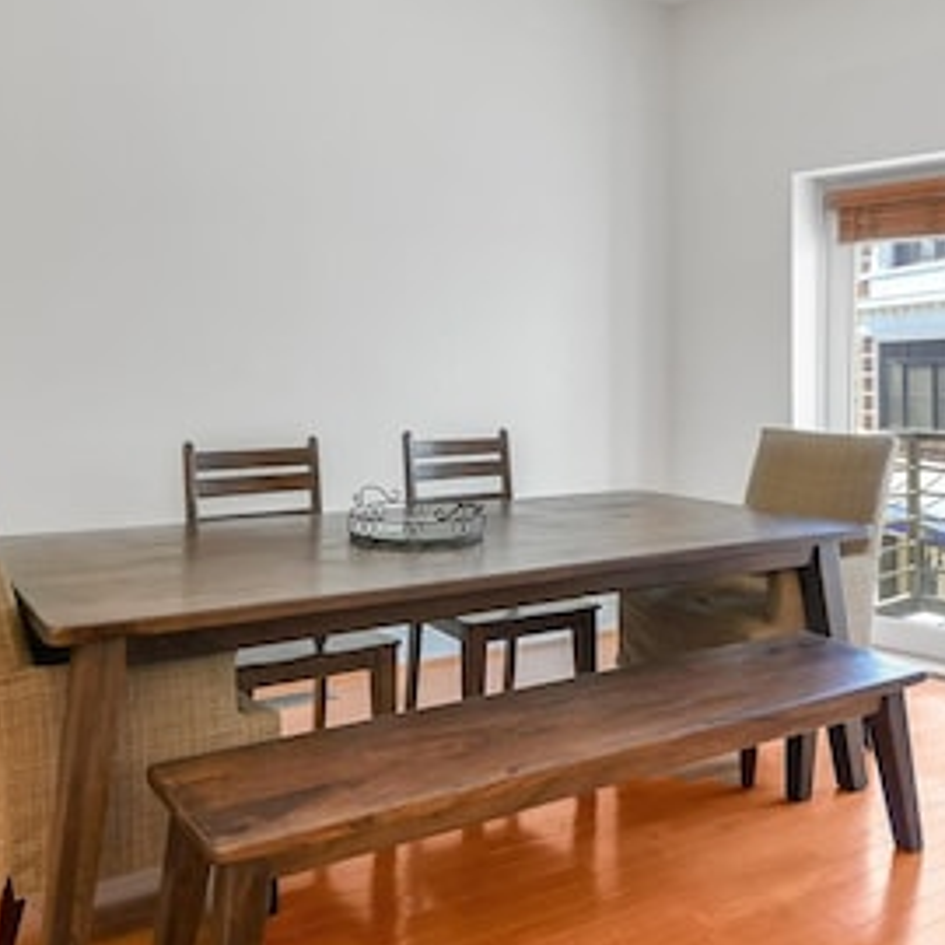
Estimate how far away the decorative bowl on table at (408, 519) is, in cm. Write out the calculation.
Edges: (347, 515), (485, 530)
True size ~ 35.5 cm
Size in pixels = sqrt((485 - 347)**2 + (530 - 515)**2) = 139 px
Focal length ~ 1050 px
Distance = focal length * true size / size in pixels = 1050 * 35.5 / 139 = 268.2 cm
